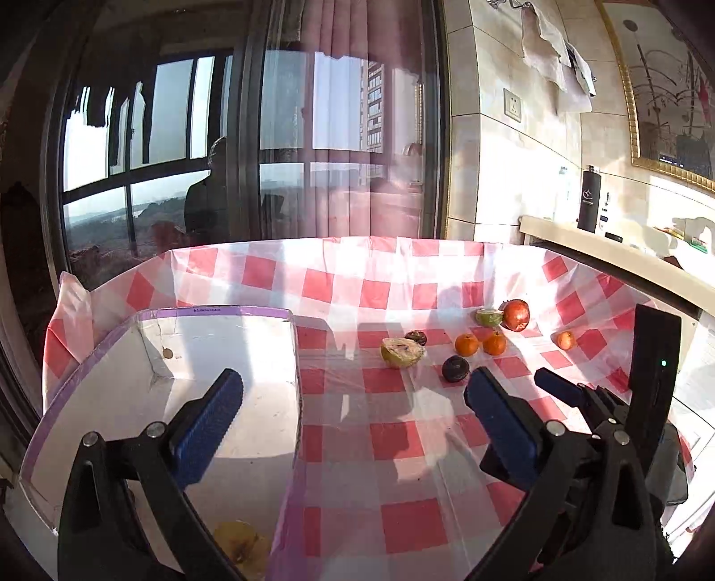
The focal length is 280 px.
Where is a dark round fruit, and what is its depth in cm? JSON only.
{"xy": [455, 368], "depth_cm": 38.1}
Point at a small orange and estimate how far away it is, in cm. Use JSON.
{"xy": [465, 343], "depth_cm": 43.6}
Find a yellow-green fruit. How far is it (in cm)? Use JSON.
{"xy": [398, 354], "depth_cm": 39.7}
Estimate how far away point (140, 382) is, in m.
0.30
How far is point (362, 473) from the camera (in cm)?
24.8
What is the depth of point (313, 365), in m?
0.42
